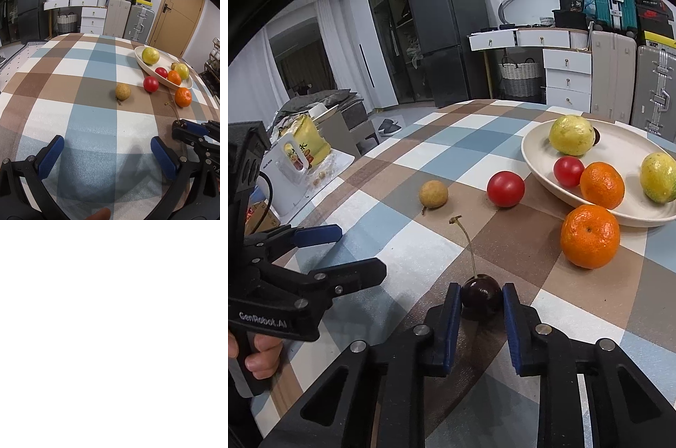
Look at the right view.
how wide the small tan longan at (433,194) is? Reply in plain English. -> 0.027 m wide.
Let me check the distance from the red tomato at (505,188) to the small tan longan at (433,194). Reply in plain English. -> Roughly 0.064 m.
how far apart the cream bowl at (540,161) and the loose tangerine at (590,236)
Reply in plain English. -> About 0.128 m apart.
